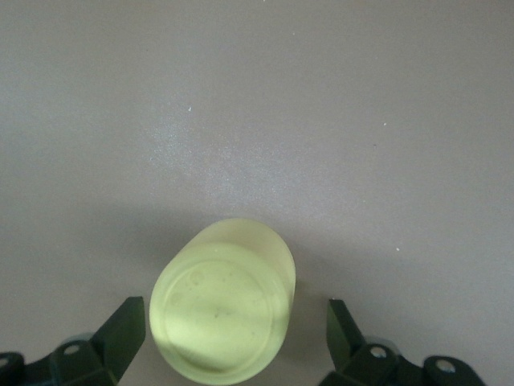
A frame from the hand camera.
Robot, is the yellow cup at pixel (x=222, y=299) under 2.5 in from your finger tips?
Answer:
yes
